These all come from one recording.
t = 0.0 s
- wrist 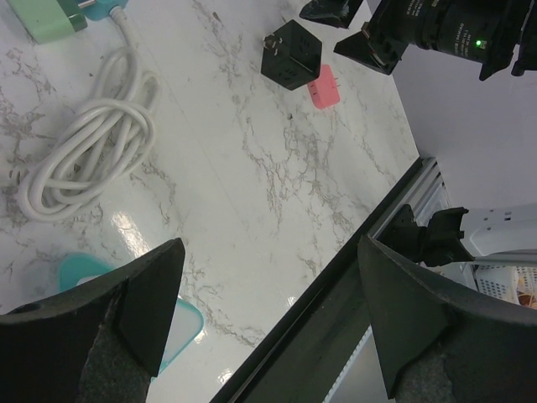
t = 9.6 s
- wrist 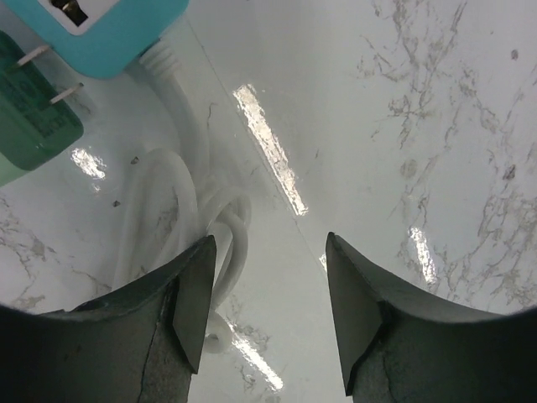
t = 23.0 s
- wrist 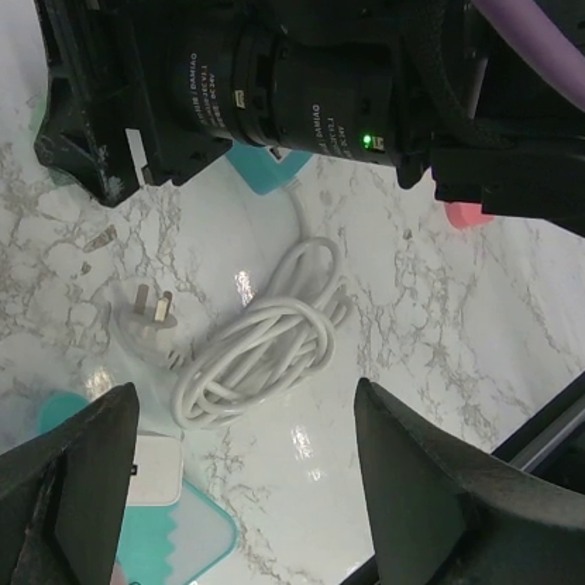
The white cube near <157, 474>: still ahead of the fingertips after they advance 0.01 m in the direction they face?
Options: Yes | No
Yes
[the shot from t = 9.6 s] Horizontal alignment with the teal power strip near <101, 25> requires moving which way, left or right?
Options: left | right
left
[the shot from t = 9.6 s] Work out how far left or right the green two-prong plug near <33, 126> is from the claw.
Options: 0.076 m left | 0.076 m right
0.076 m left
